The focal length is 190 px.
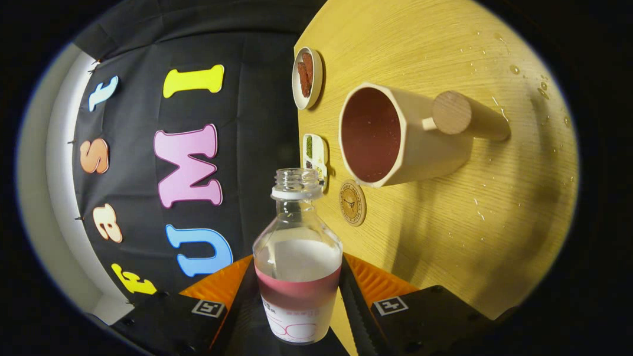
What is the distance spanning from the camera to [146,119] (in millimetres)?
544

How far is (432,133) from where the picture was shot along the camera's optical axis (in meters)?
0.081

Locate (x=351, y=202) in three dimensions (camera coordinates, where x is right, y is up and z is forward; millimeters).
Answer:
(66, -52, 361)

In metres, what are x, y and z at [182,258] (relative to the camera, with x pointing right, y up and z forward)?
(-0.590, -0.420, 0.638)

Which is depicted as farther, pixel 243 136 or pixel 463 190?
pixel 243 136

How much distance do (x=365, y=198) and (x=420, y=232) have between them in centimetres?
13.0

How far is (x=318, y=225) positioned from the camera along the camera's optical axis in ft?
0.380

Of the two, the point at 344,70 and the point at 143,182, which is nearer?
the point at 344,70

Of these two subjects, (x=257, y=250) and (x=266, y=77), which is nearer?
(x=257, y=250)

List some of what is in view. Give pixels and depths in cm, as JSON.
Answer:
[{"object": "round wooden handle", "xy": [453, 113], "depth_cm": 5.1}]

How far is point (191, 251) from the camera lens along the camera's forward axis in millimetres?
650

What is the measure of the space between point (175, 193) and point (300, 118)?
586 mm

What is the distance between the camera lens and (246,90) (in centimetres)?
66.3

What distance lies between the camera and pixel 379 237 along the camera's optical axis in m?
0.284

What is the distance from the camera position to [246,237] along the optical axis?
0.716m

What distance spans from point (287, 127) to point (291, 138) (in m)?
0.052

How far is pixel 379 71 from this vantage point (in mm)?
236

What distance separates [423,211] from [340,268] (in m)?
0.141
